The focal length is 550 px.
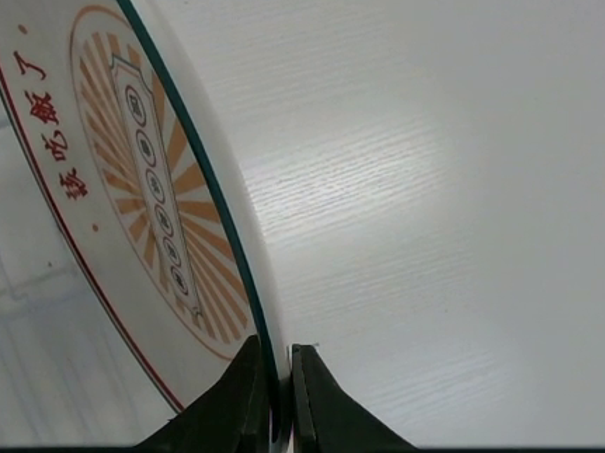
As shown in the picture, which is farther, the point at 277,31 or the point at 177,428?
the point at 277,31

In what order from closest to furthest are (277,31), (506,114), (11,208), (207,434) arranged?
(207,434) → (11,208) → (277,31) → (506,114)

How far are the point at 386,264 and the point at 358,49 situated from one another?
0.144 meters

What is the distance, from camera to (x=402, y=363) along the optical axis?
385 millimetres

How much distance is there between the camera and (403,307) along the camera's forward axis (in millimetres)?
385

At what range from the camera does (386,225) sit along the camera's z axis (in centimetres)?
38.1

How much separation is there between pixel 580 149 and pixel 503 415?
0.201 meters

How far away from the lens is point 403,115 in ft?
1.249

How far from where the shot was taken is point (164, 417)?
358mm

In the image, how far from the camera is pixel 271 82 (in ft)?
1.196

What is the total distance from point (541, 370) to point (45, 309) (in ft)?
1.150

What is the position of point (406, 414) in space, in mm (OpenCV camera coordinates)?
(74, 135, 387)

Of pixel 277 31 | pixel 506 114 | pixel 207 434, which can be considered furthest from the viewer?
pixel 506 114

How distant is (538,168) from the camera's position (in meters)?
0.400

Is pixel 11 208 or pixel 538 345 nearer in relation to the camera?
pixel 11 208

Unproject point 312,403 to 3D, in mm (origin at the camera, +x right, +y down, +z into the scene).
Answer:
(2, 32, 97)

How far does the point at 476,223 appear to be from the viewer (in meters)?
0.393

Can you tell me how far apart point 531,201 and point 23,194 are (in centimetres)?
34.2

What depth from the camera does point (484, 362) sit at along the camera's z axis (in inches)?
15.62

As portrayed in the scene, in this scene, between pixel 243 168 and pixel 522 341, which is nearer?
pixel 243 168

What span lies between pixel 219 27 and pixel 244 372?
0.958 feet

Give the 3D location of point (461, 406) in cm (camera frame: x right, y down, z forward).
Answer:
(11.5, 13.1, 39.4)

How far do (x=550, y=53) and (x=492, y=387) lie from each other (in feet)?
0.788
